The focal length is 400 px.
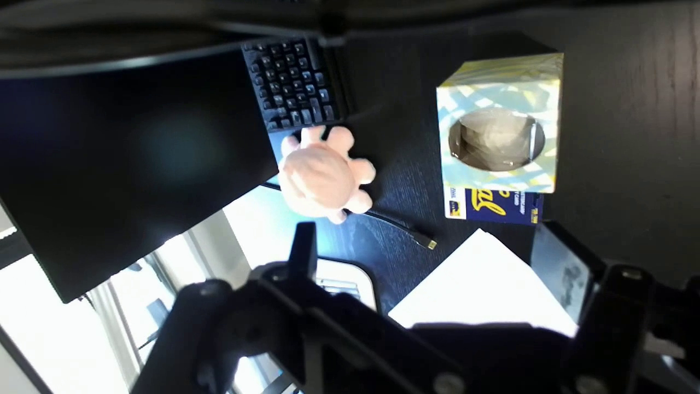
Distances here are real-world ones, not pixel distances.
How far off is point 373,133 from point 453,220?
18.1cm

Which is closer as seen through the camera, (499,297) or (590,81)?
(590,81)

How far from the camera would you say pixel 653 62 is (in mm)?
422

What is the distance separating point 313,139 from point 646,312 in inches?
22.34

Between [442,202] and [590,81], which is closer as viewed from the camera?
[590,81]

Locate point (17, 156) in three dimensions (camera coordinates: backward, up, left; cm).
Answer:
(-34.3, 3.6, 28.7)

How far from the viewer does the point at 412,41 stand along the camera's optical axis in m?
0.520

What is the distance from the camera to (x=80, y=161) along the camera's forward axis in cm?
38.3

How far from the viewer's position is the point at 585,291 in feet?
0.420

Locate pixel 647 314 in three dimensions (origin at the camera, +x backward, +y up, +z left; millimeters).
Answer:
(-92, -27, -67)

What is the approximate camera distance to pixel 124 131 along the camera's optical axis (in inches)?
16.39

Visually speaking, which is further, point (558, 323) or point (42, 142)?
point (558, 323)

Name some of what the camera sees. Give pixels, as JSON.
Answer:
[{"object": "box", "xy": [497, 98]}]

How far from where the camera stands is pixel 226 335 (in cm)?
10.4

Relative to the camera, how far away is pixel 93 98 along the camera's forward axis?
39.2cm

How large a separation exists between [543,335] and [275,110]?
22.47 inches

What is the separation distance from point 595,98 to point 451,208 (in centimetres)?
23.4

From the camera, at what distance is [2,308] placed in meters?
1.149
